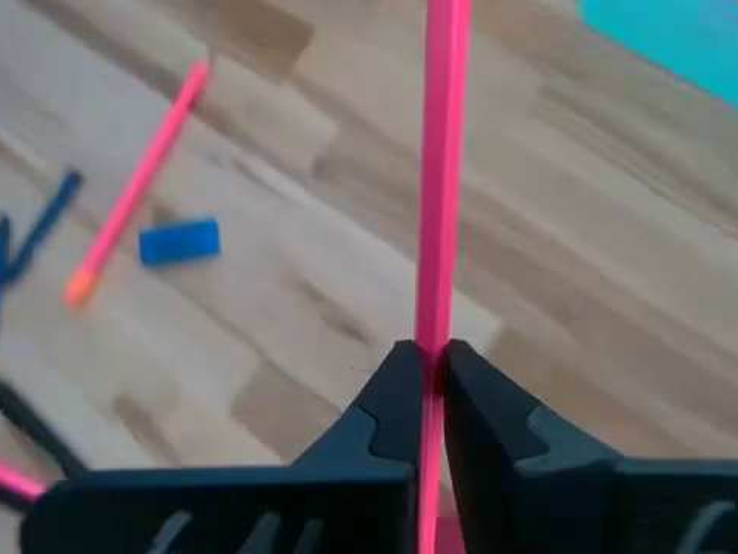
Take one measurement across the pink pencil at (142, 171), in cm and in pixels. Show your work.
Physical span ≈ 17.4 cm
Edges: (70, 304), (202, 64)
Apparent span = √((202 - 70)² + (304 - 64)²) = 274 px
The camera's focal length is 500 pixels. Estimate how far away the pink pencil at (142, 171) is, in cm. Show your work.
Distance from the camera = focal length × physical span / apparent span = 500 × 17.4 / 274 = 31.8 cm
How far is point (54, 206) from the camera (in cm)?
32.6
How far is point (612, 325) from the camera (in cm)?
25.7
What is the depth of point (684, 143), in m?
0.263
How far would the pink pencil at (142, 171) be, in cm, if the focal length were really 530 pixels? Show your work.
Distance from the camera = focal length × physical span / apparent span = 530 × 17.4 / 274 = 33.7 cm
